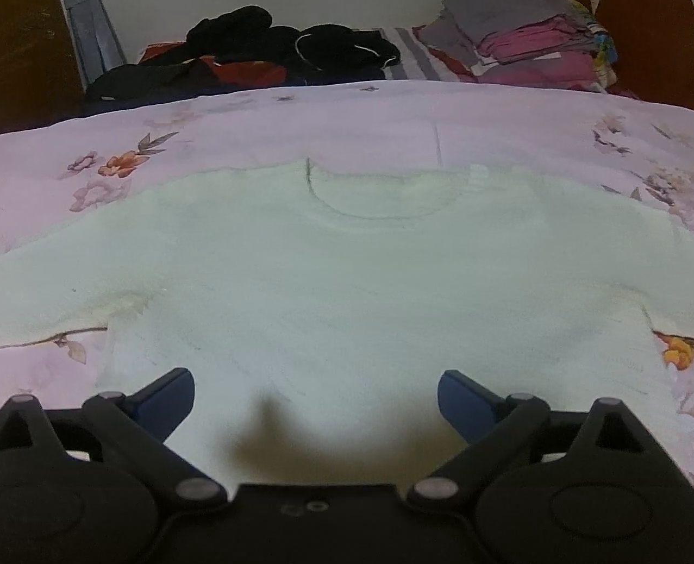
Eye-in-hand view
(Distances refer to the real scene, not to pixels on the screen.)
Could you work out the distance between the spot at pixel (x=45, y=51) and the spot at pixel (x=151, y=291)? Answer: Straight-line distance, the spot at pixel (x=45, y=51) to the spot at pixel (x=151, y=291): 219.4 cm.
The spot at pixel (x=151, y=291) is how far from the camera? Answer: As far as I can tell, the spot at pixel (x=151, y=291) is 26.4 cm from the camera.
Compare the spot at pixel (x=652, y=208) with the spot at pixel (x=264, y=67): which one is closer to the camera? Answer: Between the spot at pixel (x=652, y=208) and the spot at pixel (x=264, y=67), the one that comes first in depth is the spot at pixel (x=652, y=208).
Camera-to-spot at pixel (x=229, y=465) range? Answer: Looking through the camera, the spot at pixel (x=229, y=465) is about 18.8 cm away.
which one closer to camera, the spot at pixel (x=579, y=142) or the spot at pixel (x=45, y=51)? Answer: For the spot at pixel (x=579, y=142) versus the spot at pixel (x=45, y=51), closer to the camera is the spot at pixel (x=579, y=142).
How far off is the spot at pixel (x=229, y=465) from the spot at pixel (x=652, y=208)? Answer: Taking depth into account, the spot at pixel (x=652, y=208) and the spot at pixel (x=229, y=465) are 43.1 cm apart.
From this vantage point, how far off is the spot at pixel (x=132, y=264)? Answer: Relative to the camera, the spot at pixel (x=132, y=264) sits at a depth of 28.1 cm.
